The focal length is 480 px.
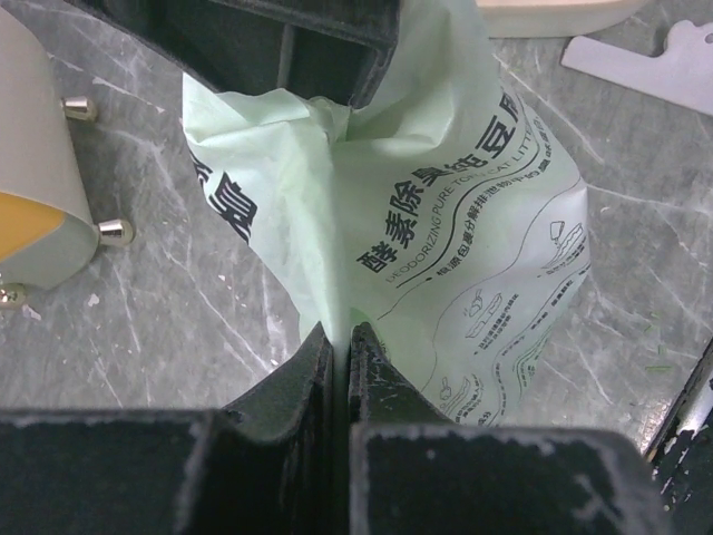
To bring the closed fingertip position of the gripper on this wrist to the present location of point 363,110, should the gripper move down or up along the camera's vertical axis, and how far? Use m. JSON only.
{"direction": "up", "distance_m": 0.064}

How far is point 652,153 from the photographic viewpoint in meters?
0.300

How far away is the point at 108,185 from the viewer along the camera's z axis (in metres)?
0.443

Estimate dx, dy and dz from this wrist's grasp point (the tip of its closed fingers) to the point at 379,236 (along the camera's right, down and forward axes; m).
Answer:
(0.009, -0.028, 0.007)

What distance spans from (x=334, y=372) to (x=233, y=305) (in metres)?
0.303

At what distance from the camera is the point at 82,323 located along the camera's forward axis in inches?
17.33

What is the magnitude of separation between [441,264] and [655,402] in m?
0.211

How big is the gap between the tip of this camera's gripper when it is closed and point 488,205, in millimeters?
66

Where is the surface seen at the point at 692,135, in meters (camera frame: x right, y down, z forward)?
(0.211, -0.083, 0.294)

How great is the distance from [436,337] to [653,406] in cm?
19.2

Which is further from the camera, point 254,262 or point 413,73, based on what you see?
point 254,262

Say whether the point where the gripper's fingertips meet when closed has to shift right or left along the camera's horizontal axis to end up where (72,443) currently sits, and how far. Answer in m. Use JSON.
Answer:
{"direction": "left", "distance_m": 0.018}

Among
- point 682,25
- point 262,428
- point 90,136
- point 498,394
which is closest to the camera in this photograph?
point 262,428

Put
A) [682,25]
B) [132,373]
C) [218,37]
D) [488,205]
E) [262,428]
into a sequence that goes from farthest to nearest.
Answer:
[132,373], [682,25], [488,205], [218,37], [262,428]

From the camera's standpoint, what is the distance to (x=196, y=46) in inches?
5.08

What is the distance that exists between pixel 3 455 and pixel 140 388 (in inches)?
16.64

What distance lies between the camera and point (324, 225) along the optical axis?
136 millimetres

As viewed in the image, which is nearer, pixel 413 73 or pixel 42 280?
pixel 413 73

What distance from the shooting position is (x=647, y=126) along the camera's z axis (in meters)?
0.302

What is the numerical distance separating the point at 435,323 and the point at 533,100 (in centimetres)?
21.7

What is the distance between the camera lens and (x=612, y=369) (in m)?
0.298

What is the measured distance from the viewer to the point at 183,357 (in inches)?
15.84

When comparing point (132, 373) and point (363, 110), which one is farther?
point (132, 373)

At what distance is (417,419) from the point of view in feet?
0.245

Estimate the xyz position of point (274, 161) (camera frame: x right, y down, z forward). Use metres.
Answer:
(-0.024, -0.031, 0.143)

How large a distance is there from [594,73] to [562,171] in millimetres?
184

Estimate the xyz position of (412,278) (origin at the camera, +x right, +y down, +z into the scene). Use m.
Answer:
(0.020, 0.004, 0.170)
